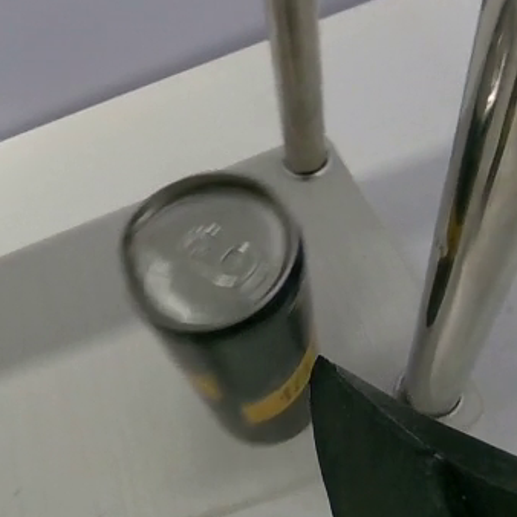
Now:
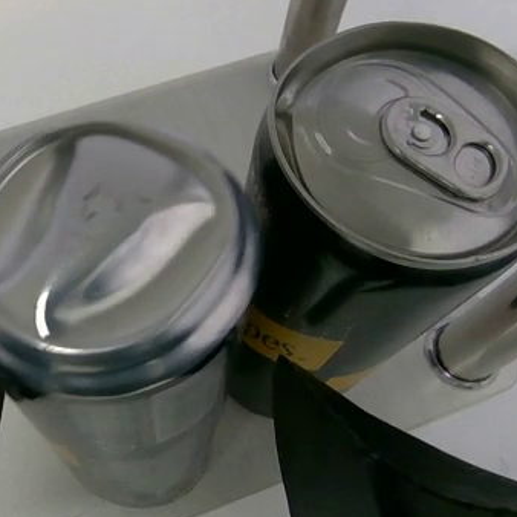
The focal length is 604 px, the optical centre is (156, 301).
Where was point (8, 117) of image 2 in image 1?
[98, 209]
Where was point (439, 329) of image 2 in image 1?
[409, 366]
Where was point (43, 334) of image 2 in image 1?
moved
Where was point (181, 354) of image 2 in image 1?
moved
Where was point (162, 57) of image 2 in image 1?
[219, 147]
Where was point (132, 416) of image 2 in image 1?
moved
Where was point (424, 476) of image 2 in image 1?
on the gripper
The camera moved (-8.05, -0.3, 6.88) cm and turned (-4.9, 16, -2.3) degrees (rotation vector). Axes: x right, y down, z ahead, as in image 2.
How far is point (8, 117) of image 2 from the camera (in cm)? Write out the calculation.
In image 1: (98, 209)
Lens distortion: small
With the camera's turn undone = (98, 209) rotated by (4.9, -16, 2.3) degrees = (-79, 141)
Parallax in x = -79 - 8 = -87 px
Pixels from centre = -79 - 156 = -235 px
Depth = (focal length × move right - pixels from centre × move ahead) / parallax = (604 × (-8.05) - (-235) × 6.88) / (-87) = (-4862.2 - (-1616.8)) / (-87) = -3245.4 / (-87) = 37.3 cm
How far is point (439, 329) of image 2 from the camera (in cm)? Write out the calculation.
In image 1: (409, 366)
Lens distortion: small
With the camera's turn undone = (409, 366) rotated by (4.9, -16, 2.3) degrees = (225, 317)
Parallax in x = 225 - 439 = -214 px
Pixels from centre = 225 - 156 = 69 px
Depth = (focal length × move right - pixels from centre × move ahead) / parallax = (604 × (-8.05) - 69 × 6.88) / (-214) = (-4862.2 - 474.72) / (-214) = -5336.92 / (-214) = 24.9 cm
